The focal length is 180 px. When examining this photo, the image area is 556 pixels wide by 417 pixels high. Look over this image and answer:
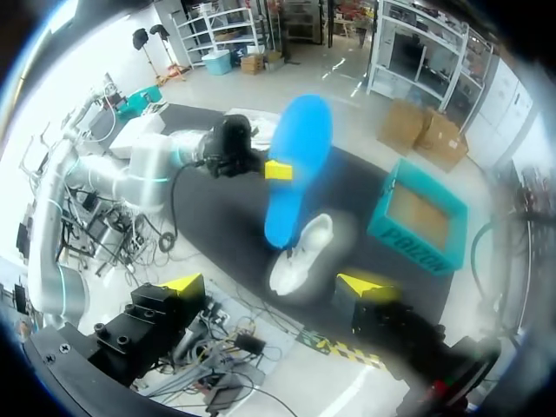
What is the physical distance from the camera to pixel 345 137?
179.8 centimetres

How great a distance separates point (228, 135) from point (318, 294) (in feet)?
1.748

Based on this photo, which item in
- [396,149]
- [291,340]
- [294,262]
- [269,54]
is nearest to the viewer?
[294,262]

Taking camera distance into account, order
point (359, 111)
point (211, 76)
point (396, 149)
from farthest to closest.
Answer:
point (211, 76) → point (359, 111) → point (396, 149)

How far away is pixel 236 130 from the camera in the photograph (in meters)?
0.286

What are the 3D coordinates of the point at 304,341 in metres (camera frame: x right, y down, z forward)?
(0.233, 0.949, 1.064)

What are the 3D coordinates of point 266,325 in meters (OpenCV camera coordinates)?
(-0.041, 0.781, 1.074)

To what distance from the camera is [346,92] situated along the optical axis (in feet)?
7.188

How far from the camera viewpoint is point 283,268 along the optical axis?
0.539 meters

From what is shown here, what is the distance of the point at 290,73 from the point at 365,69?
1568 mm

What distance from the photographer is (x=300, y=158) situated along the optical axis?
0.246m

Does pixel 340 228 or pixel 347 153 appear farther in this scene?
pixel 347 153

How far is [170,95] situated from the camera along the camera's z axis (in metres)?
2.934

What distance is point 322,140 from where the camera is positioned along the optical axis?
8.55 inches

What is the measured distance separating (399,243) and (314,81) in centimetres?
294.2

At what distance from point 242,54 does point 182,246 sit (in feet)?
11.970

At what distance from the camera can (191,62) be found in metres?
3.366

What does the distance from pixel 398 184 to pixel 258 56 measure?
10.765 ft

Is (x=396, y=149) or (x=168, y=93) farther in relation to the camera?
(x=168, y=93)

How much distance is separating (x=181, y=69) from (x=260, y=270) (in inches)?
214.59

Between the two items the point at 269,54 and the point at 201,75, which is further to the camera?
the point at 201,75

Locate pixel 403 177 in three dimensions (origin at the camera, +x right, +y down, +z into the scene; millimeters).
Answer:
(544, -137, 610)

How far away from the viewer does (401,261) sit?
1.777ft
